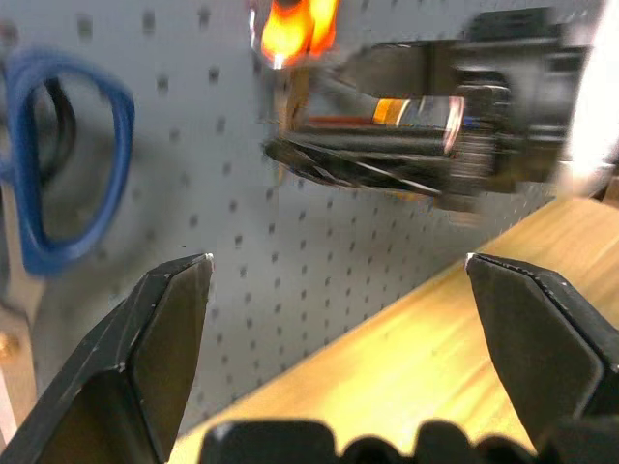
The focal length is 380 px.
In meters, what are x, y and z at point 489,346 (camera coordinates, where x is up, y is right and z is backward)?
(-0.029, 0.047, -0.098)

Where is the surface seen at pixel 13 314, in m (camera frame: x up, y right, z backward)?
(-0.032, -0.115, -0.147)

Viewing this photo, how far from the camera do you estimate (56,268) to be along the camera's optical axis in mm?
140

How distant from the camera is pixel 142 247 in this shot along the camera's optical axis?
7.89 inches

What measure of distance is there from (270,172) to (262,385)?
191mm

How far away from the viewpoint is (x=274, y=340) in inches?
12.09

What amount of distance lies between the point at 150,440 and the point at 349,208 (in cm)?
23.6

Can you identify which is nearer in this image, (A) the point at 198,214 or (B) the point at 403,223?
(A) the point at 198,214

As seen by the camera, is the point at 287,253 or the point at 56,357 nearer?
the point at 56,357

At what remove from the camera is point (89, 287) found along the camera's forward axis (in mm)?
192

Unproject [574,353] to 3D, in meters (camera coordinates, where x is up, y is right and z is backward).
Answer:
(-0.021, 0.047, -0.067)

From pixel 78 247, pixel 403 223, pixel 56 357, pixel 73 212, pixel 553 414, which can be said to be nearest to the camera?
pixel 553 414

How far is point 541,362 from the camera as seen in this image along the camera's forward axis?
0.076 metres

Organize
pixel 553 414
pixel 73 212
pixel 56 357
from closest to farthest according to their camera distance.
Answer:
pixel 553 414, pixel 73 212, pixel 56 357

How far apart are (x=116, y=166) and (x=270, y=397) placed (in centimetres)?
24.1

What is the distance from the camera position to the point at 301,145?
0.152m

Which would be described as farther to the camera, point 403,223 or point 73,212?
point 403,223

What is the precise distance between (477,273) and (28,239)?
14.6 cm

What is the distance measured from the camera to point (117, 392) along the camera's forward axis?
0.061m

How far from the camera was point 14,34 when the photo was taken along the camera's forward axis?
133 mm

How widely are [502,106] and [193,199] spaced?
0.501 ft

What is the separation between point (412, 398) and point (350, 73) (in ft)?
0.829

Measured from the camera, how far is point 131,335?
6.5 cm
